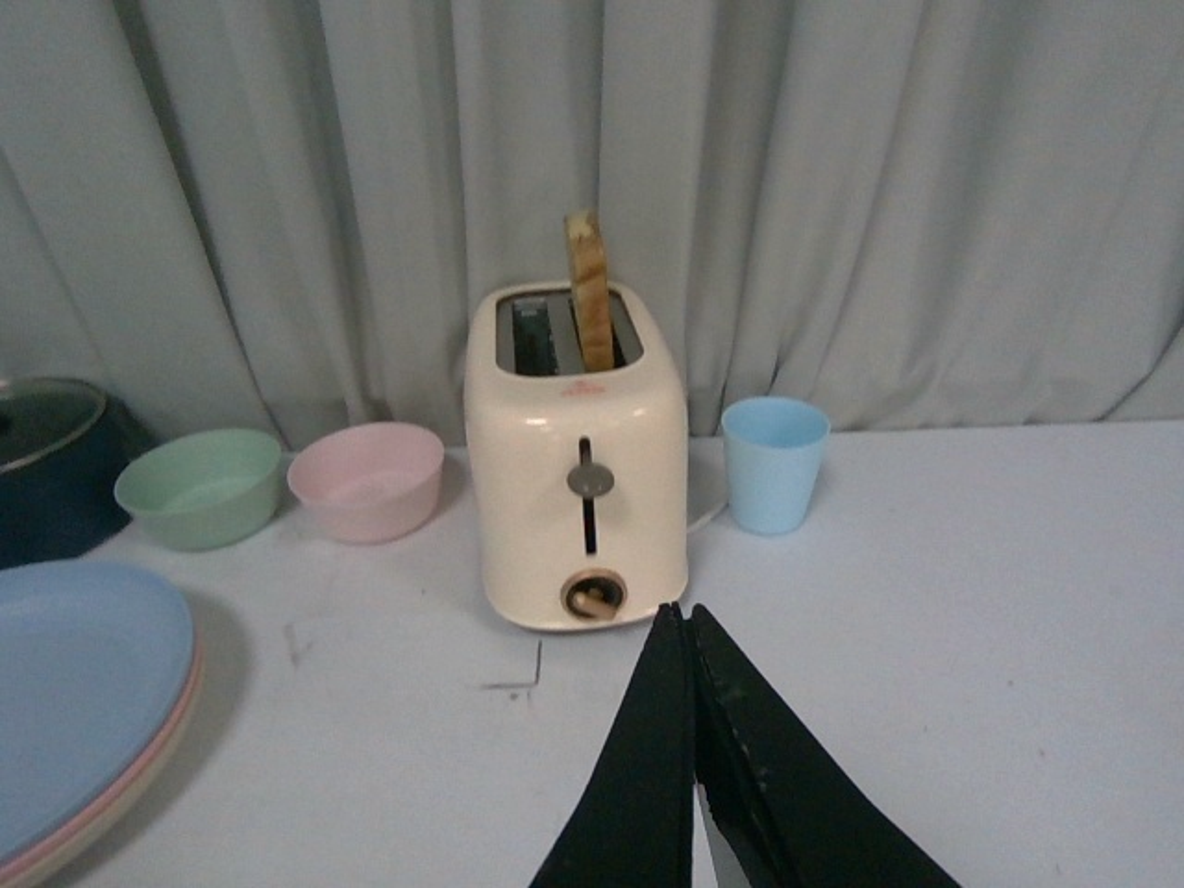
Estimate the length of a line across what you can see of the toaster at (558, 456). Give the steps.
Actual size ≈ 12.3 cm
Edge pixels: (471, 464), (686, 445)
Size in pixels = √((686 - 471)² + (464 - 445)²) = 216 px
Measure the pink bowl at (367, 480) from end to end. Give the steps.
Actual size ≈ 11.5 cm
Edge pixels: (289, 482), (439, 482)
Size in pixels = 439 - 289 = 150 px
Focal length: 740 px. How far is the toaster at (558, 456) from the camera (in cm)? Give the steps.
Depth = focal length · actual size / size in pixels = 740 · 12.3 / 216 = 42.1 cm
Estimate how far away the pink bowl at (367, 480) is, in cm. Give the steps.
Depth = focal length · actual size / size in pixels = 740 · 11.5 / 150 = 56.7 cm
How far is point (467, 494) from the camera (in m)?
0.604
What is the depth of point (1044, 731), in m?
0.404
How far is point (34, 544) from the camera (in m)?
0.527
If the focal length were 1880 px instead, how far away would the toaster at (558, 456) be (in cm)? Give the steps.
Depth = focal length · actual size / size in pixels = 1880 · 12.3 / 216 = 107.1 cm
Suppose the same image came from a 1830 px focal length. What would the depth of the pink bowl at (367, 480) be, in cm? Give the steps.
Depth = focal length · actual size / size in pixels = 1830 · 11.5 / 150 = 140.3 cm
